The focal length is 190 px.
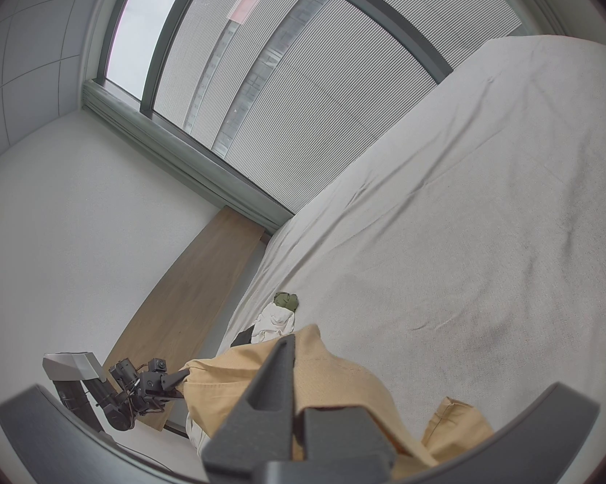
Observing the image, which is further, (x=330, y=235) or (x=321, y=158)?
(x=321, y=158)

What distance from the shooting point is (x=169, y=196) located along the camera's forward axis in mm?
1245

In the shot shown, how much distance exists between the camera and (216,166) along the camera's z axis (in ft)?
4.022

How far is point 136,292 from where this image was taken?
81.4 cm

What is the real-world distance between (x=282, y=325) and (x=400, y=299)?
1.134 feet

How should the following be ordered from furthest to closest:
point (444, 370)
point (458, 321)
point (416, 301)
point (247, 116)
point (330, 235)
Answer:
1. point (247, 116)
2. point (330, 235)
3. point (416, 301)
4. point (458, 321)
5. point (444, 370)

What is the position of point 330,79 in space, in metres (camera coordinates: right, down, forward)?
(0.167, -0.932, 0.866)

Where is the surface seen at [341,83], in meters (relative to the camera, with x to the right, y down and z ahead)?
(0.227, -0.908, 0.872)

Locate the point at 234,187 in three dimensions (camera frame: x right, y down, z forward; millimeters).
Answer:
(-495, -399, 1289)

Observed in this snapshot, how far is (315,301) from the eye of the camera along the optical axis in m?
0.496

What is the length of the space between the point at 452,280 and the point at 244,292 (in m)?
1.203

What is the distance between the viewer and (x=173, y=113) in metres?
1.140

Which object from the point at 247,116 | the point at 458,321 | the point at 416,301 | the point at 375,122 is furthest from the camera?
the point at 247,116

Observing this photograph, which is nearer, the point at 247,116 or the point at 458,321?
the point at 458,321

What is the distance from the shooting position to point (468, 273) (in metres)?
0.210

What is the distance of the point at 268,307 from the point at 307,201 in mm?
952

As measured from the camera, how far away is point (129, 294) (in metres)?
0.783

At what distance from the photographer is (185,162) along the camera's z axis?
1.186 meters

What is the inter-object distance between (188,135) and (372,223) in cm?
158.2

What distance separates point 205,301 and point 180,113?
1.433 metres

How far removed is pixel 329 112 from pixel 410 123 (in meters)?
0.542

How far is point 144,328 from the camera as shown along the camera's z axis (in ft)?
2.377

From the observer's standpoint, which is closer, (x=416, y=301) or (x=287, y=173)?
(x=416, y=301)
